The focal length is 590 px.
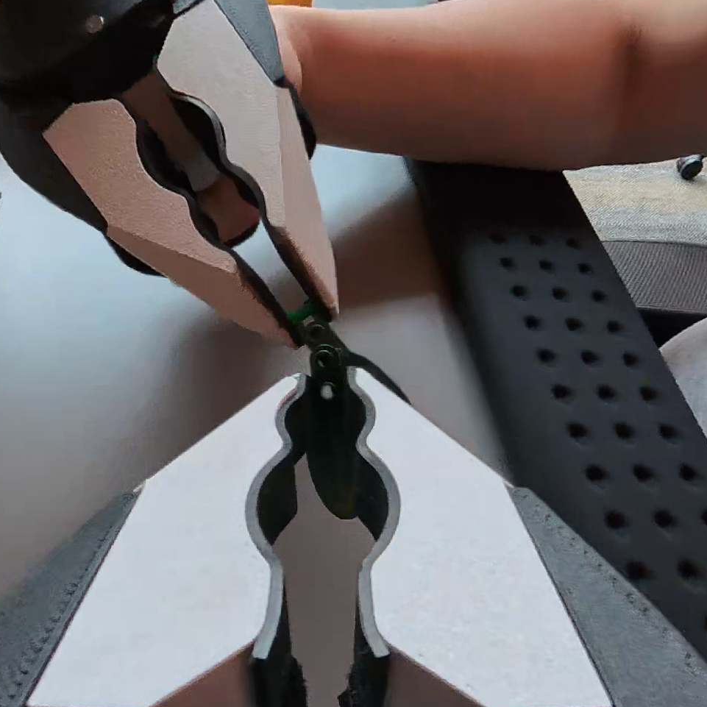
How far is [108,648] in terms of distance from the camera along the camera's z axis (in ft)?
0.215

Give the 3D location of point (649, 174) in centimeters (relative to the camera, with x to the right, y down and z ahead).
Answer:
(87.8, -51.2, 189.7)

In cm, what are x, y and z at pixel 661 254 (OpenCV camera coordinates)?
(27.7, -8.3, 56.4)

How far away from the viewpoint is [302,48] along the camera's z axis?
320 millimetres

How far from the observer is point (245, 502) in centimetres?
9.0

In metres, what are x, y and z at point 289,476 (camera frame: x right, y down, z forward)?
(-0.012, 0.022, 0.102)

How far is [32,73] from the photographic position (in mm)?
185

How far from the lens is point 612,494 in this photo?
244 mm

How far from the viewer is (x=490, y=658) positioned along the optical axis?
0.215ft

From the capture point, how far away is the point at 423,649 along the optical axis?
0.218 feet

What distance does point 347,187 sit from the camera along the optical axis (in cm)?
38.8

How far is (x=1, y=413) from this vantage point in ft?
0.805

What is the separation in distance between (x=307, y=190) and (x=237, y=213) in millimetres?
94
